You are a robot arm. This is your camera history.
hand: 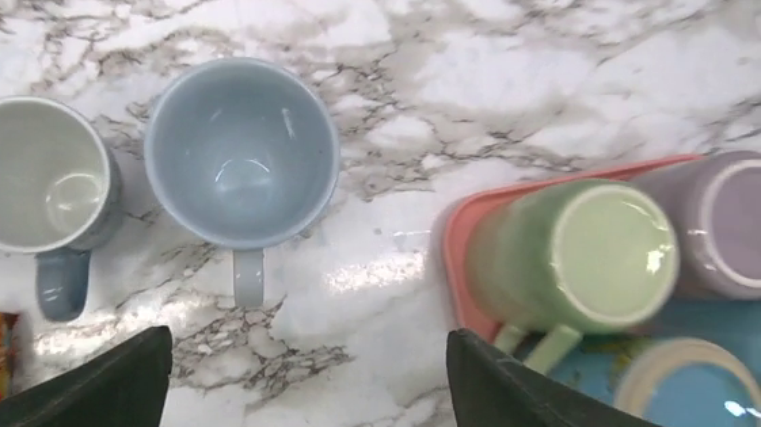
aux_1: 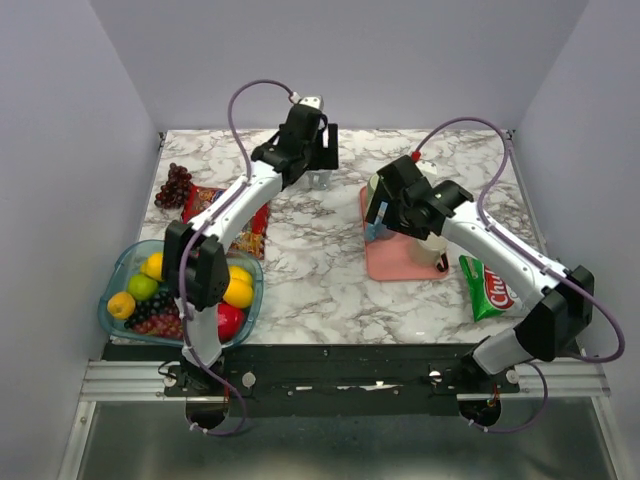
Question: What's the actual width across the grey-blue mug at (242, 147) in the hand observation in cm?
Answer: 8.3 centimetres.

